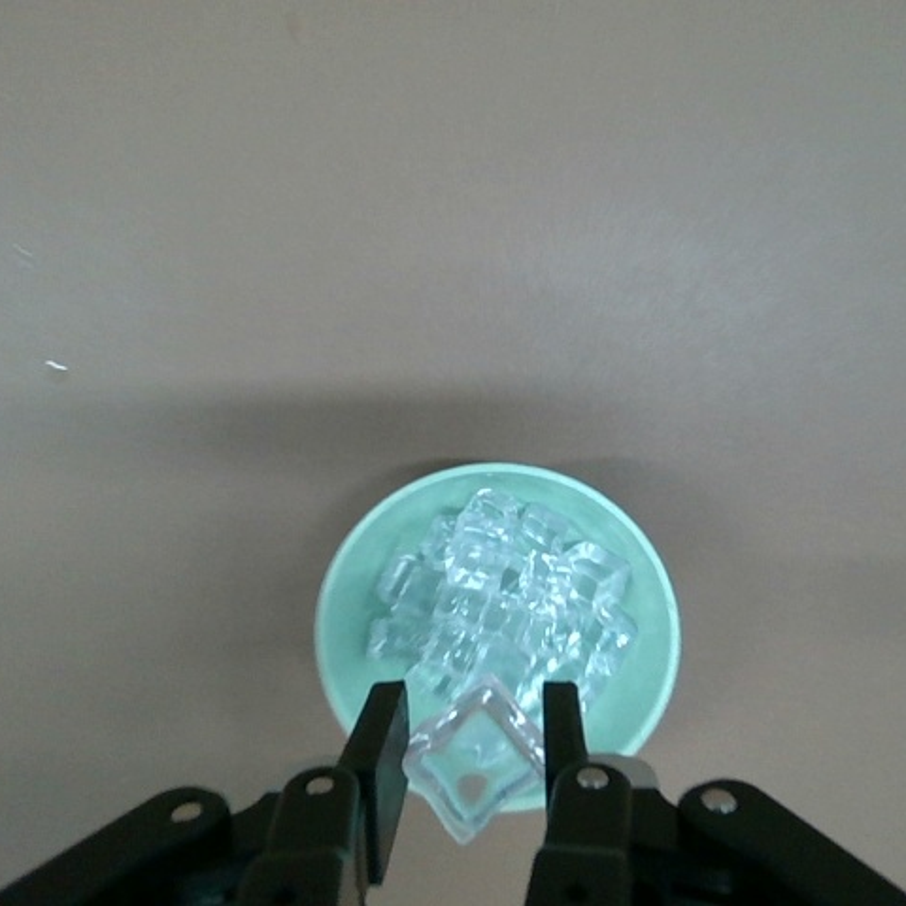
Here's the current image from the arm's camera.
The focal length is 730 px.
will need to grip the single ice cube at pixel (472, 759), how wide is it
[1] 12.5 centimeters [2] 3.2 centimeters [3] 6.3 centimeters [4] 24.8 centimeters
[2] 3.2 centimeters
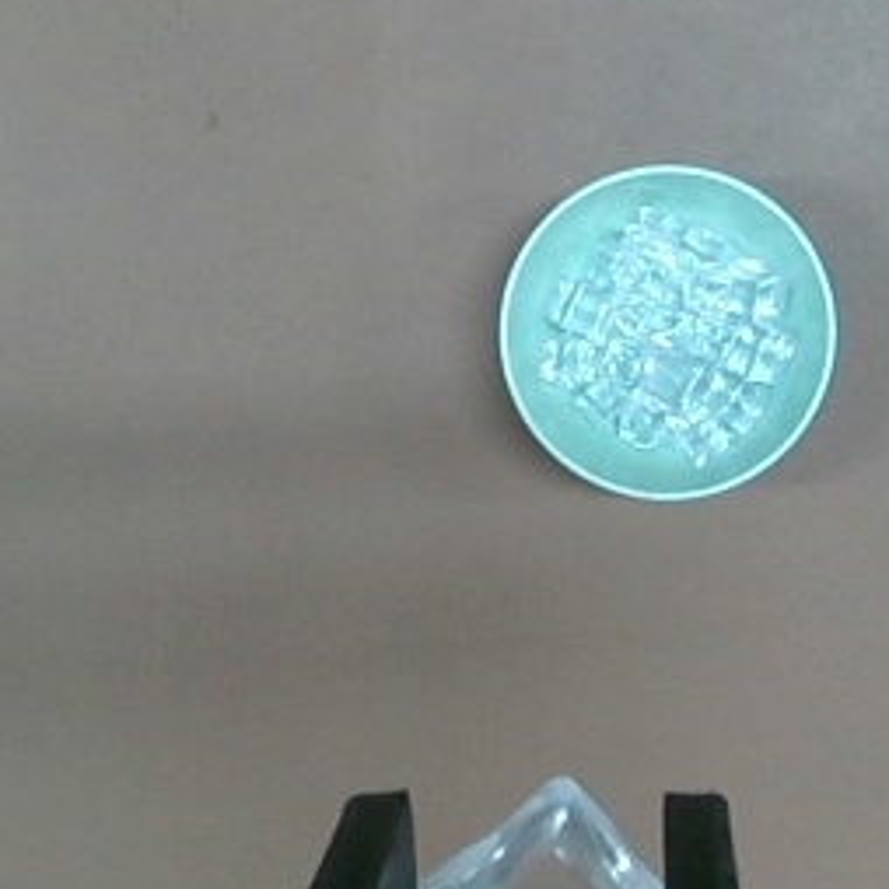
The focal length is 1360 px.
will need to grip the green bowl at pixel (526, 369), how wide is it
[1] 13.9 centimeters [2] 7.3 centimeters
[1] 13.9 centimeters
